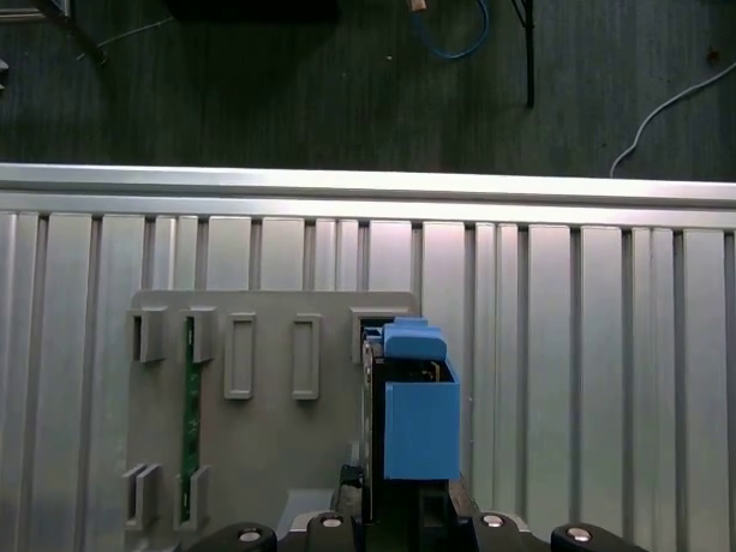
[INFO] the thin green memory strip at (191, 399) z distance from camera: 32 cm
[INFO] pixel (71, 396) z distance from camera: 34 cm
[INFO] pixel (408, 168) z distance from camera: 121 cm
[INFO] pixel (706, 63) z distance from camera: 124 cm
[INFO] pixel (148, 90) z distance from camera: 122 cm
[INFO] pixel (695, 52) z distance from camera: 124 cm
